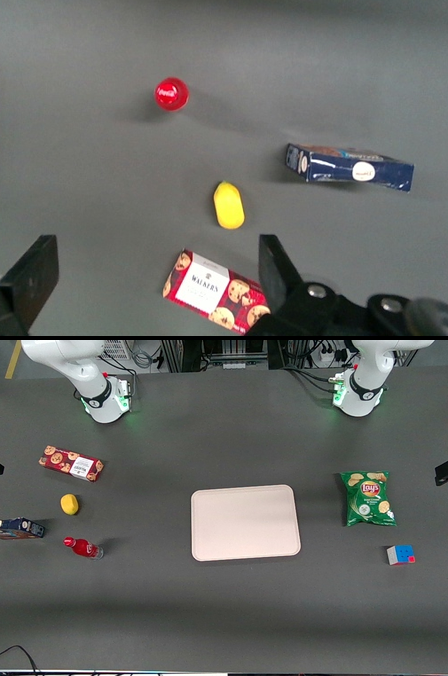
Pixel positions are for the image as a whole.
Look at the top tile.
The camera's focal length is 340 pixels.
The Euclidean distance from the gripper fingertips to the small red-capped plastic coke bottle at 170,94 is 359 mm.
